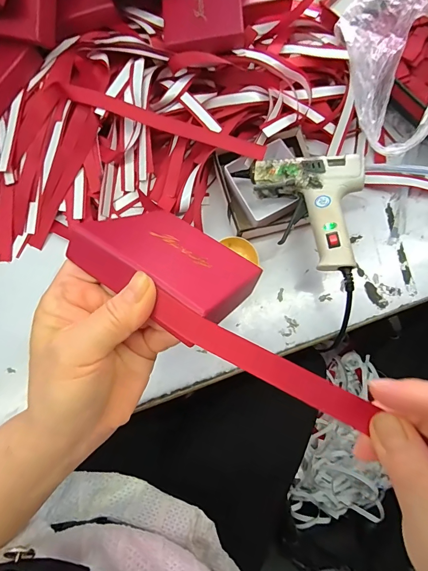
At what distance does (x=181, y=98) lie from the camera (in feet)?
1.247

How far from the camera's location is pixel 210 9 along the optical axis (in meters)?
0.385

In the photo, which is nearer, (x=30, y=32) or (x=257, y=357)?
(x=257, y=357)

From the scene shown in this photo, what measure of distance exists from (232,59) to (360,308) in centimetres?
31.0

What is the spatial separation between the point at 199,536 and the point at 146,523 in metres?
0.057

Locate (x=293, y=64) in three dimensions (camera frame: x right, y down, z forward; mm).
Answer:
(90, -251, 391)

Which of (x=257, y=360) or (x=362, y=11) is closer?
(x=257, y=360)

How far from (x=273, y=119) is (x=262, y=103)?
0.022 meters

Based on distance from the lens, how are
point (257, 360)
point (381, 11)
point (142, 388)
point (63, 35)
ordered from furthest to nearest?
1. point (63, 35)
2. point (381, 11)
3. point (142, 388)
4. point (257, 360)

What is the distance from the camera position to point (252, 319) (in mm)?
372

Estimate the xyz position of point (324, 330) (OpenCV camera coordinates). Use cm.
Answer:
(11.8, 4.8, 36.9)

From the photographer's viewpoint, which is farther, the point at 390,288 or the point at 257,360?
the point at 390,288

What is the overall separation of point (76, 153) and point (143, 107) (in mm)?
91

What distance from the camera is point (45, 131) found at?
1.265ft

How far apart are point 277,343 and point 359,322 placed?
0.092 metres

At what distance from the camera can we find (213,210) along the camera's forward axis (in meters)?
0.400

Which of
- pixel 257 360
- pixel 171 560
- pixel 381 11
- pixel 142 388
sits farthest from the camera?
pixel 381 11

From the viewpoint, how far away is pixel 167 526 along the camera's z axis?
338 mm

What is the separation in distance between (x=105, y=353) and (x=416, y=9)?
0.375 m

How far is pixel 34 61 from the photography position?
39.8 centimetres

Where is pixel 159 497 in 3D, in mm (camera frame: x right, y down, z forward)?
(-57, 221, 358)

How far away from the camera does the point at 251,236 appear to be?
0.390 metres

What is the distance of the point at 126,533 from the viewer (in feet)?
0.976
